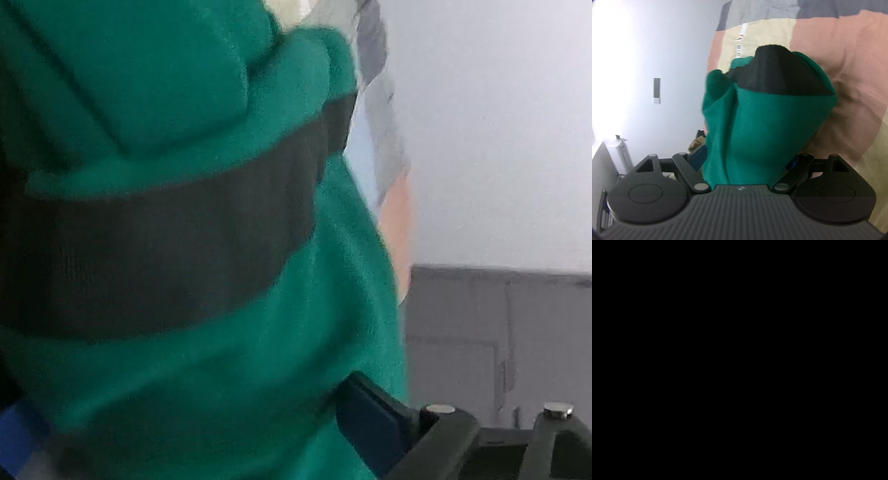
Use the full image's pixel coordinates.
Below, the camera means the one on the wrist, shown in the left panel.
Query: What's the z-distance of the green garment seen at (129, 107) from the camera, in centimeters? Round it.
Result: 9 cm
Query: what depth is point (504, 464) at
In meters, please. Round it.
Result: 0.09 m
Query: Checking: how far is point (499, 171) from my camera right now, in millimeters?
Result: 1892 mm
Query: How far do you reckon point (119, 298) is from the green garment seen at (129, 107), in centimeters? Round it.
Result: 4 cm
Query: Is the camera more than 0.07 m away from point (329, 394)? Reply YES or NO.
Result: YES
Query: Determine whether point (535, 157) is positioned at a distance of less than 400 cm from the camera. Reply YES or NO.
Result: YES
